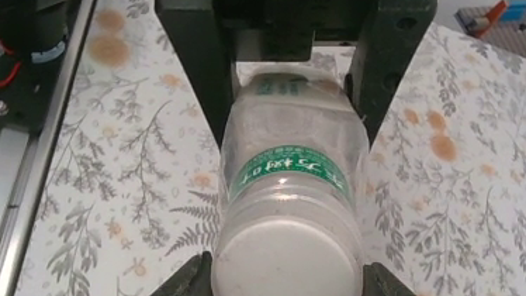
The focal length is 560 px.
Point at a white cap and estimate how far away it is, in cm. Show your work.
Position in the image: (287, 257)
Edges: (213, 272), (360, 272)
Size in the image = 360 − 213 = 147 px
Actual size ≈ 3.7 cm
Depth = focal length × actual size ÷ size in the image = 560 × 3.7 ÷ 147 = 14.1 cm
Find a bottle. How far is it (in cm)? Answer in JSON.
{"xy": [294, 151], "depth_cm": 17.6}
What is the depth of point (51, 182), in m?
0.467
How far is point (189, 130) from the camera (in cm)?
54.8
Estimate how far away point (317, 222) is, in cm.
13.9
